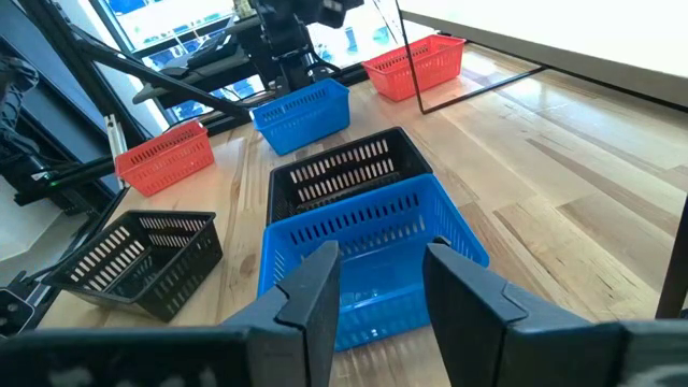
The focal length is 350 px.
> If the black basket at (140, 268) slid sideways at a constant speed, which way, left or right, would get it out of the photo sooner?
left
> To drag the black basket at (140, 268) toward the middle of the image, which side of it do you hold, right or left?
right
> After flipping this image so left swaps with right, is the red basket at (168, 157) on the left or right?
right
